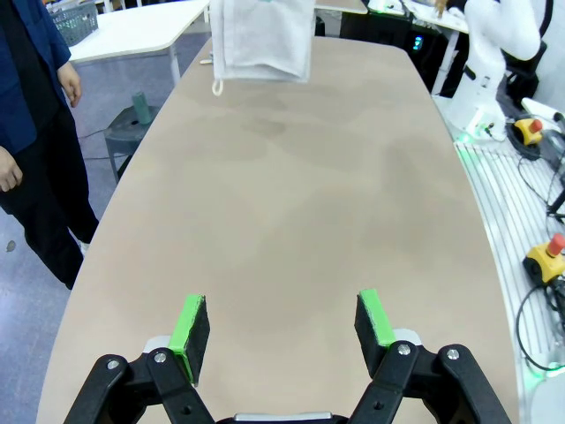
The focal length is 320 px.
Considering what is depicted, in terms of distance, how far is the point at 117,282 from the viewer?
378 mm

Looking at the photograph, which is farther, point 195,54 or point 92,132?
point 195,54

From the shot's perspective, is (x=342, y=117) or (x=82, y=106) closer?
(x=342, y=117)

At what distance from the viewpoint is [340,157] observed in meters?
0.525

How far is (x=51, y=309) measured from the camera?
1.204 m

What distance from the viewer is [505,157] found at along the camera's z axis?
2.543ft

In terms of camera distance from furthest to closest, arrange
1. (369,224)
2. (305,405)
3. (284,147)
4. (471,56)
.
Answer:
(471,56) → (284,147) → (369,224) → (305,405)

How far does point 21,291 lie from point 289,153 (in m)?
1.602

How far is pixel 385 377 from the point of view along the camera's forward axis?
0.084 meters

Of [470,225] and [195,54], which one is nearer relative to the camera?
[470,225]

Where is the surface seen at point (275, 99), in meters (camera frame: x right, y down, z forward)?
(-0.010, -0.245, 0.631)

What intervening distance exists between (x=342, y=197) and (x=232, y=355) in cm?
27.3

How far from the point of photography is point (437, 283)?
387mm

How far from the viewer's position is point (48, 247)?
820 millimetres

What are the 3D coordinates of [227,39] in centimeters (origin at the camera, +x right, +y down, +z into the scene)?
(-9.2, -30.6, 48.4)

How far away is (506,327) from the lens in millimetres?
342

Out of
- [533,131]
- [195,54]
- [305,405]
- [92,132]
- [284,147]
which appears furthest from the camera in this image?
[195,54]

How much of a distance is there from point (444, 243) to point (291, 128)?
33.0 centimetres

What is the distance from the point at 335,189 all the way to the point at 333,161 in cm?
6.3

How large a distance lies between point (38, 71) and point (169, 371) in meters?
0.878

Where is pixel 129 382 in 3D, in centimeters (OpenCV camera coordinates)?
(-4.9, 5.3, 8.6)

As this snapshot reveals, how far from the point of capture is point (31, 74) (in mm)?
565

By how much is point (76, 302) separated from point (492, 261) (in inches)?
23.35
